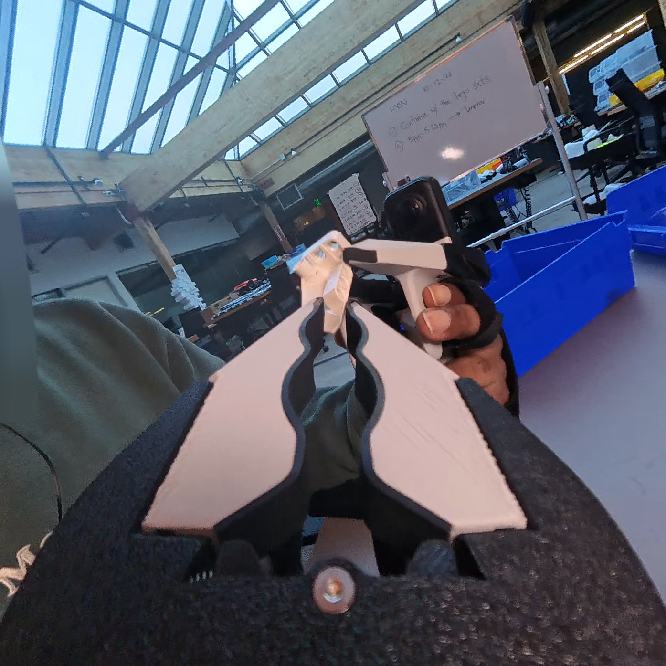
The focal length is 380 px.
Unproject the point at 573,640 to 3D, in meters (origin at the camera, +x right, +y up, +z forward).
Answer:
(0.030, -0.038, 0.046)

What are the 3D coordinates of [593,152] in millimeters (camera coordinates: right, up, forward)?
(1433, 989, 2115)

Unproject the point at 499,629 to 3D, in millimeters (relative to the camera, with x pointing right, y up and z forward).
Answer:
(21, -37, 47)

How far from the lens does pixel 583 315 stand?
482 millimetres

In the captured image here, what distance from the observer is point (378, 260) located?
16.8 cm

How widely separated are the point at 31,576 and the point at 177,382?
35.4cm

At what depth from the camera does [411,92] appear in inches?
88.60

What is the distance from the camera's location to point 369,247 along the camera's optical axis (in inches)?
6.67

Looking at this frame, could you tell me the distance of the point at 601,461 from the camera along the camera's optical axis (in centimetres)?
29.3

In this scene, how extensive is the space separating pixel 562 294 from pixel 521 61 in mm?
2273

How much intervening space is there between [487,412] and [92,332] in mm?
369

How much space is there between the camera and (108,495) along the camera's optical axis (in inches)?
2.67

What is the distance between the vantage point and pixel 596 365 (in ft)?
1.318

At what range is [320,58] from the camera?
16.224 ft

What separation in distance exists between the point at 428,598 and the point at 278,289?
3.836 meters

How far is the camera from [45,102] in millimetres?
5089
